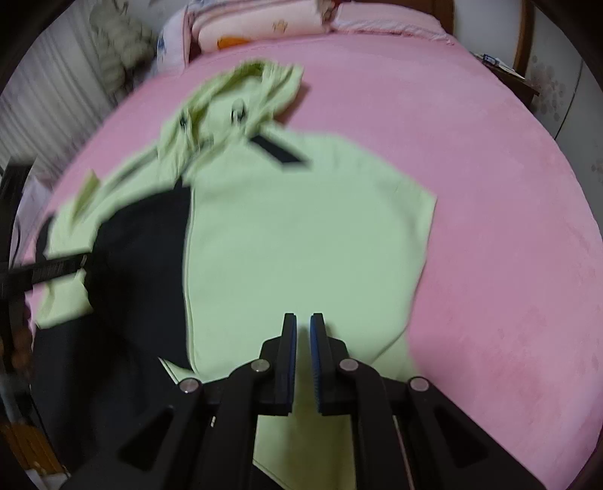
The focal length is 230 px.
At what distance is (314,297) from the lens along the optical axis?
0.533ft

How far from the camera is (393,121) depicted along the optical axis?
10.55 inches

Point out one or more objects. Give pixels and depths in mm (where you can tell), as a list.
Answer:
- black sleeve (143, 241): 221 mm
- wooden nightstand (504, 75)
- jacket (301, 234): 192 mm

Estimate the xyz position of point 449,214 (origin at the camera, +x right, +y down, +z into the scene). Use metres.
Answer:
(0.142, -0.045, 0.191)

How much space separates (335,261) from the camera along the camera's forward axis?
0.173m

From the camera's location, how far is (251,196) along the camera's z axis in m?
0.220

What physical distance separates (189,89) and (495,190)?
0.770m

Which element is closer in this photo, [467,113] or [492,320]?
[492,320]

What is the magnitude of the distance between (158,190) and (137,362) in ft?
0.697

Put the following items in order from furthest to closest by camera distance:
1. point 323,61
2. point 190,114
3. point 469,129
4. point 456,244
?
point 323,61, point 190,114, point 469,129, point 456,244

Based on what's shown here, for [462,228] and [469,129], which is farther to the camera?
[469,129]

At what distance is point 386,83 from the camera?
1.095 ft

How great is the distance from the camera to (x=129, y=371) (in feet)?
0.505

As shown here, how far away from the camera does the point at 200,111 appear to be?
12.03 inches

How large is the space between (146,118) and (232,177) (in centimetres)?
53.4

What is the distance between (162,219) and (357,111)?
0.303 metres

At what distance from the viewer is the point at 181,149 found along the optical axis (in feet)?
0.949

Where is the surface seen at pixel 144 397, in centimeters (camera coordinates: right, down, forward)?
(-13.7, 11.8, 14.1)
